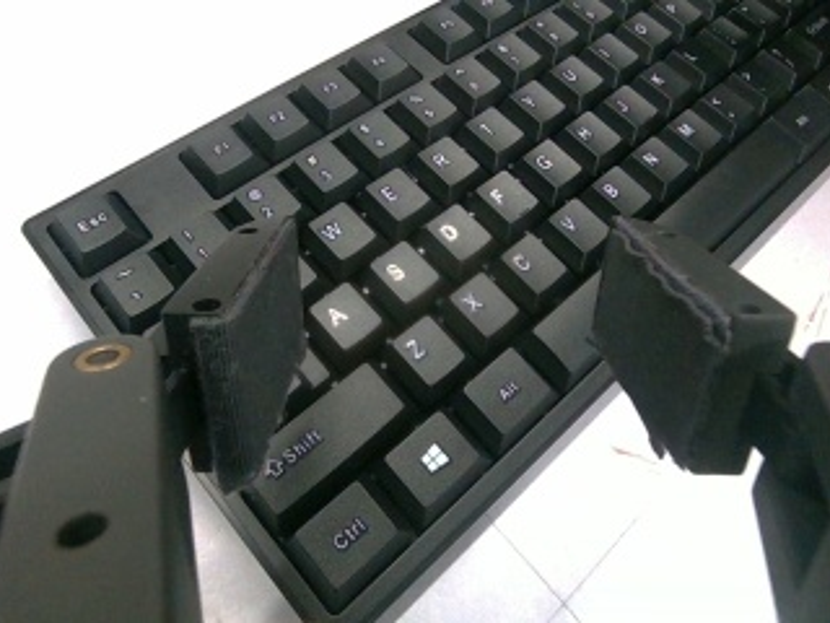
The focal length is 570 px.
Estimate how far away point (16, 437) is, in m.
0.072
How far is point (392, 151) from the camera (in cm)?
15.6
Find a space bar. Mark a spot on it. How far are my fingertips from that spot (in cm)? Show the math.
Where the fingertips would meet: pixel (437, 286), depth: about 10.8 cm
Space bar: pixel (719, 201), depth: about 16.4 cm
Forward = object depth - fingertip depth = 16.4 - 10.8 = 5.6 cm
Right of the fingertips: about 8.5 cm
Down from the fingertips: about -2.8 cm
Total distance = sqrt(forward^2 + right^2 + down^2) = sqrt(5.6^2 + 8.5^2 + (-2.8)^2) = 10.6 cm
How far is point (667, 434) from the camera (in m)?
0.087
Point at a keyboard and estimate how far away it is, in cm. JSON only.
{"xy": [517, 120], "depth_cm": 17.1}
